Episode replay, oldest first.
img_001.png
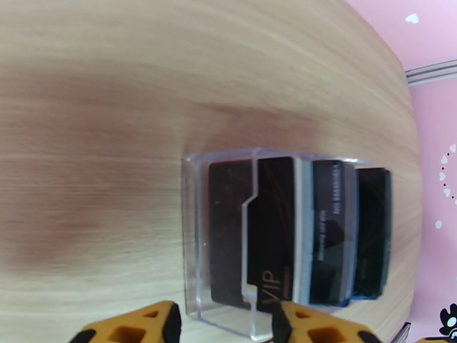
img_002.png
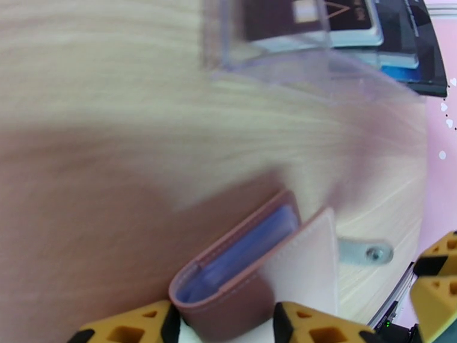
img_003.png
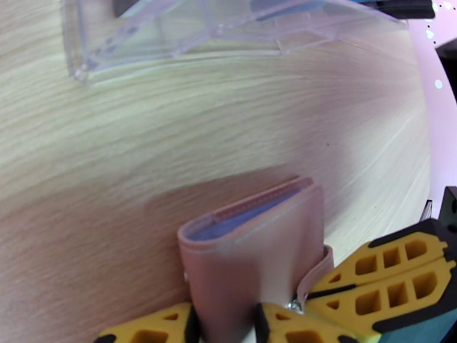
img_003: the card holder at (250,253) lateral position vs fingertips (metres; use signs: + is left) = -0.007
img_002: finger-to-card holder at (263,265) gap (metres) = 0.025
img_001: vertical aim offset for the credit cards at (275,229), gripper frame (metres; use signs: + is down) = -0.008
